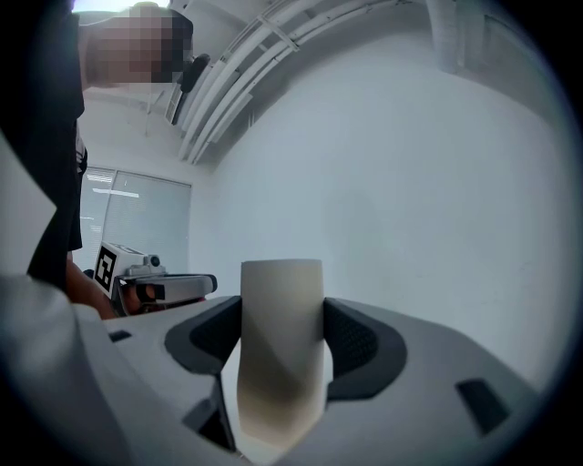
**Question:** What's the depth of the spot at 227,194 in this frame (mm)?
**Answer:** about 1405 mm

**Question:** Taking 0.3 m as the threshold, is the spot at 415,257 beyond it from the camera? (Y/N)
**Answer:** Y

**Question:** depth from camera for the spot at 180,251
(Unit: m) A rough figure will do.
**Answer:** about 1.48 m

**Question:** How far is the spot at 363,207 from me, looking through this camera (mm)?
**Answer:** about 560 mm

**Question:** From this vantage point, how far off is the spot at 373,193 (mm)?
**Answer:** about 536 mm

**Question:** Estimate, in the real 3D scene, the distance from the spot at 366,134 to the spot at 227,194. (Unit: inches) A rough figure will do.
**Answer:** about 54 in

